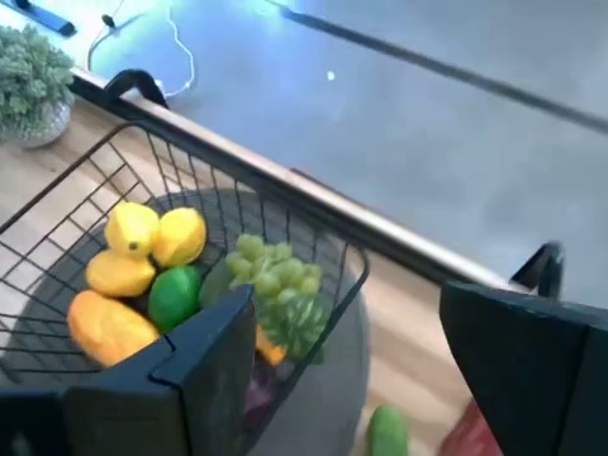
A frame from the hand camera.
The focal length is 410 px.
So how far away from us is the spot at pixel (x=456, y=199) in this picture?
Seen from the camera, the spot at pixel (x=456, y=199) lies at a depth of 1.48m.
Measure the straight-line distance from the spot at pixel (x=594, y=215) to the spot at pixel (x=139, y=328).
The distance of the spot at pixel (x=594, y=215) from the spot at pixel (x=139, y=328) is about 1.55m.
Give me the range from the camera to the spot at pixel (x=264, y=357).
In this image, the depth of the spot at pixel (x=264, y=357) is roughly 0.32m.
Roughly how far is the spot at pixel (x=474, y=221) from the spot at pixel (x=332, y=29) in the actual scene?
The actual distance between the spot at pixel (x=474, y=221) and the spot at pixel (x=332, y=29) is close to 1.20m.
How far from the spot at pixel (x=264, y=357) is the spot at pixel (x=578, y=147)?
The straight-line distance between the spot at pixel (x=578, y=147) and the spot at pixel (x=264, y=357) is 1.69m.
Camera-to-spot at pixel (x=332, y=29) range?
The picture puts the spot at pixel (x=332, y=29) at a depth of 2.01m.
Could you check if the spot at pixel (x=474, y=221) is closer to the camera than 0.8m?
No
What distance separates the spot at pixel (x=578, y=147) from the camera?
The spot at pixel (x=578, y=147) is at a depth of 1.55m.
